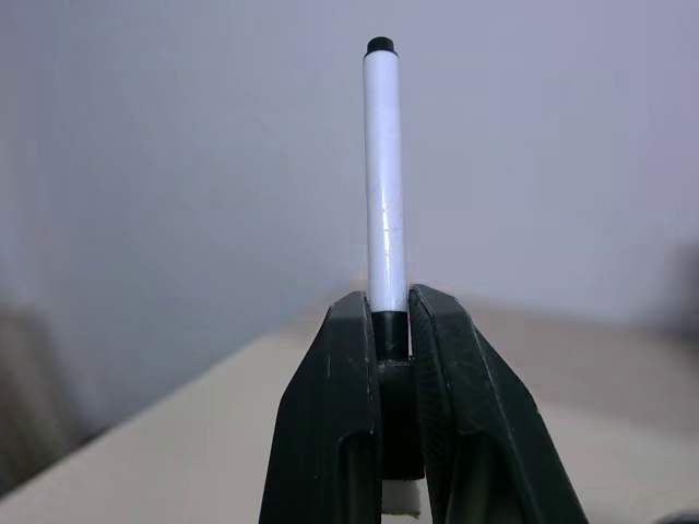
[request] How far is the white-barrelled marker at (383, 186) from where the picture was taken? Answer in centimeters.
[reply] 10.4
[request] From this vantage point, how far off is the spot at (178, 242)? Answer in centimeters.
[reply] 82.0
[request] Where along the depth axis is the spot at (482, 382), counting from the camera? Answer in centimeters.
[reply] 6.4
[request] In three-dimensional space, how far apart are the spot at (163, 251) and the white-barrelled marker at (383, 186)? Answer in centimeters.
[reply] 82.9
